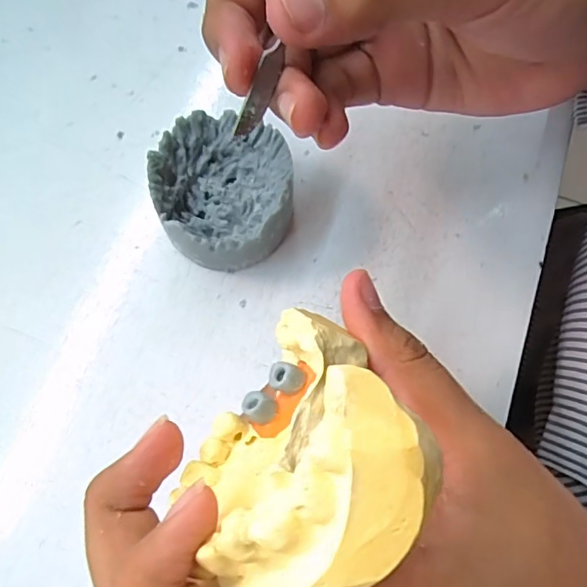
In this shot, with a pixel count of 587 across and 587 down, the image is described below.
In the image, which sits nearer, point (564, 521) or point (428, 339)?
point (564, 521)

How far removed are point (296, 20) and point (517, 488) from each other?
0.12 meters

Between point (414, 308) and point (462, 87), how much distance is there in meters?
0.08

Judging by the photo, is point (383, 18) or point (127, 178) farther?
point (127, 178)

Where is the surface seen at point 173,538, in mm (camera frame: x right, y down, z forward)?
(-21, 43, 93)

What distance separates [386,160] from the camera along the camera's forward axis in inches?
8.36

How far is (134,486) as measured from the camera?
0.11 m

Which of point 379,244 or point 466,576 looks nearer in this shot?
point 466,576

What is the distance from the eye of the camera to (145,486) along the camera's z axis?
4.55 inches

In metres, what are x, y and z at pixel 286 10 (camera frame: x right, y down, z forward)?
(-0.002, -0.065, 0.119)

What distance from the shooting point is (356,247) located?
0.20 m

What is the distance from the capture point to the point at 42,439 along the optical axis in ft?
0.58

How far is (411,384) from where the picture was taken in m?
0.13

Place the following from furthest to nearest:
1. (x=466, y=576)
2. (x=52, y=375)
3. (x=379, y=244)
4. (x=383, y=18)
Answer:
(x=379, y=244), (x=52, y=375), (x=383, y=18), (x=466, y=576)

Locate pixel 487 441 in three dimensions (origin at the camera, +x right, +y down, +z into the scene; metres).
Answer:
(0.047, 0.036, 0.126)

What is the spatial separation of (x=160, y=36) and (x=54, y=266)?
11.2cm

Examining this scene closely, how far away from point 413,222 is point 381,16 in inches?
3.66

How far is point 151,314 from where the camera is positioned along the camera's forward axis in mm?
189

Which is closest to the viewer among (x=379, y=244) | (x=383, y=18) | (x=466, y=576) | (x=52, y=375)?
(x=466, y=576)

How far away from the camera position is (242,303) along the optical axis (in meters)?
0.19

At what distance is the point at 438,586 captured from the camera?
0.334 feet

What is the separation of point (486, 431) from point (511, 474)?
0.036ft

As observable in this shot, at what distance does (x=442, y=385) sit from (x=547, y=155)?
0.13 m
